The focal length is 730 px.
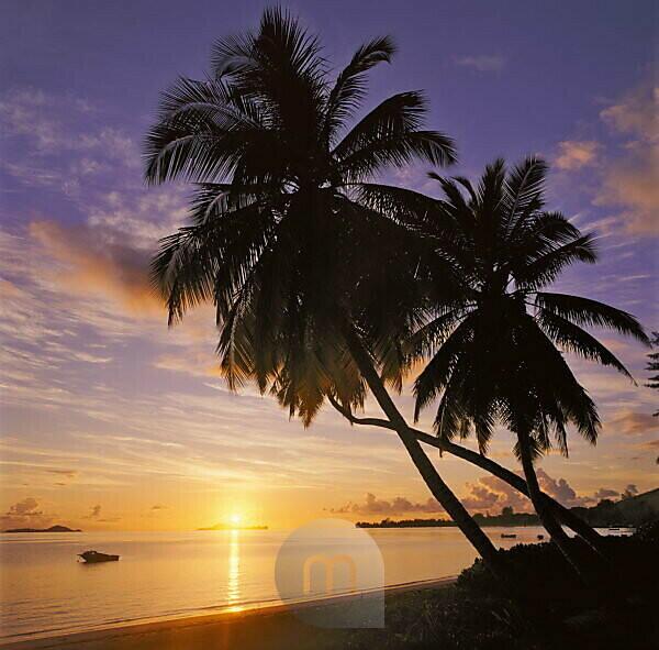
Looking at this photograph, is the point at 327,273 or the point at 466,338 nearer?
the point at 327,273

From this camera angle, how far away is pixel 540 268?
17.7 metres

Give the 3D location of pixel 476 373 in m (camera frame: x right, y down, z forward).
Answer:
(3.43, 1.13, 17.02)

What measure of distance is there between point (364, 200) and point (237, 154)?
2593 millimetres

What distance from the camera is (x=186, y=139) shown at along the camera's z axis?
1400 centimetres

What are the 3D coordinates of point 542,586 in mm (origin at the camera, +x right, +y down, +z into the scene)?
(5206, 6403, 17828)

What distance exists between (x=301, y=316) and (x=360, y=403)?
5.51 meters

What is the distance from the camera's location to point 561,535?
16.2 metres

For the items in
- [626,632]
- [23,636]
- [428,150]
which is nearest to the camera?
[626,632]

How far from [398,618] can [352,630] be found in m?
1.07

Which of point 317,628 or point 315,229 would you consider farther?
point 317,628

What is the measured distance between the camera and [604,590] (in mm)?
14852

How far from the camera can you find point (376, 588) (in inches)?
1395

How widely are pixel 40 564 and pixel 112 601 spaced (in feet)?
142

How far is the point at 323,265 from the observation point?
13242 mm

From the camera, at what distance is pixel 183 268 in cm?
1384

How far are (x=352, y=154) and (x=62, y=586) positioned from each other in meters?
42.3

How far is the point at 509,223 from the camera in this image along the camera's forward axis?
18.3m

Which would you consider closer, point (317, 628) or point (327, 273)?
point (327, 273)

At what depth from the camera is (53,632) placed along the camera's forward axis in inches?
979

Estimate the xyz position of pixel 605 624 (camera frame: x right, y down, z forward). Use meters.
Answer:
(4.86, 5.26, 12.80)

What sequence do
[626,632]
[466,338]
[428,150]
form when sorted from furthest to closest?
[466,338] → [428,150] → [626,632]

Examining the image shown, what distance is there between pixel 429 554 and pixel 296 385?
6682 cm
